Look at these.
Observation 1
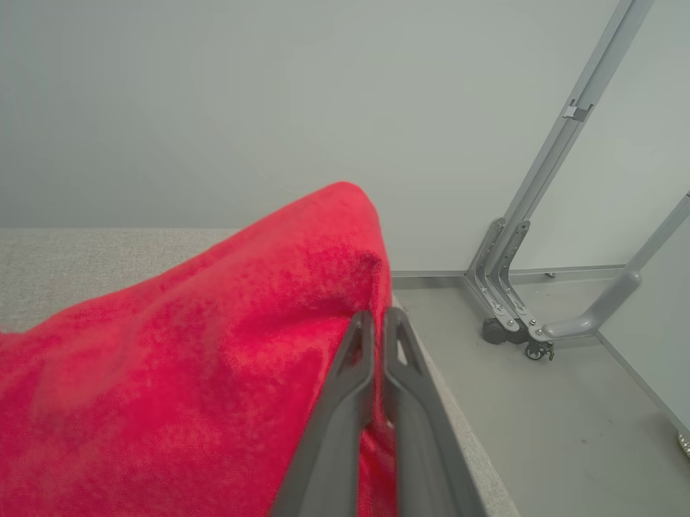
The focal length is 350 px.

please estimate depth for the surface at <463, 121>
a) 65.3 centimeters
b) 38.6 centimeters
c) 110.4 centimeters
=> a)
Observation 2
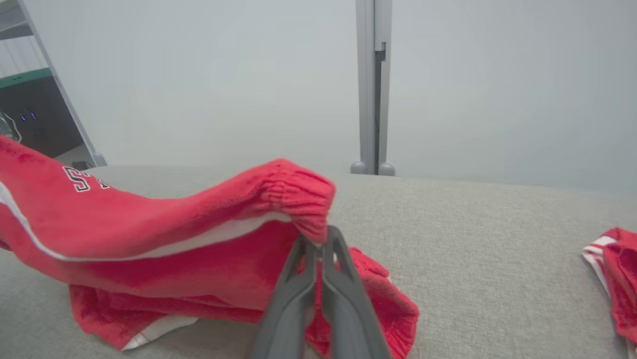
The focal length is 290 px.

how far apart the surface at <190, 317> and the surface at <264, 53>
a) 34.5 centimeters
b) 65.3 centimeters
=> b)
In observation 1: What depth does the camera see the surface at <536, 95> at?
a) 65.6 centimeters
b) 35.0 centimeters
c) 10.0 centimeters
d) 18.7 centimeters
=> a)
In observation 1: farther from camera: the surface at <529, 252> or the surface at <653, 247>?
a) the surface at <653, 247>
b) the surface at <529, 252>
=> b)
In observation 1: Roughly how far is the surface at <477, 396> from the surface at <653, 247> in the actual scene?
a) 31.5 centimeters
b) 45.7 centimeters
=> b)
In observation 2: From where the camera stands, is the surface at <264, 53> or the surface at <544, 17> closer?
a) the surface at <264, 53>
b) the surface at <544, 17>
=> b)
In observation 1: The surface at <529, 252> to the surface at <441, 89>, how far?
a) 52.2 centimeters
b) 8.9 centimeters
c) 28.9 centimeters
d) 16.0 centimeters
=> a)
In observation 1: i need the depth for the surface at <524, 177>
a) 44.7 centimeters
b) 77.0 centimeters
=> b)
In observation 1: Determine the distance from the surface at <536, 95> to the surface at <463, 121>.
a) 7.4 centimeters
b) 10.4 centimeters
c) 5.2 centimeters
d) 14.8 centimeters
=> d)
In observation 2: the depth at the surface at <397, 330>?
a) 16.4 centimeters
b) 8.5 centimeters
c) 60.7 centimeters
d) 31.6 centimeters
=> a)
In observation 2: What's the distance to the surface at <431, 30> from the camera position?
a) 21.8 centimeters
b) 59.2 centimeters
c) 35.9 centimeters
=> b)
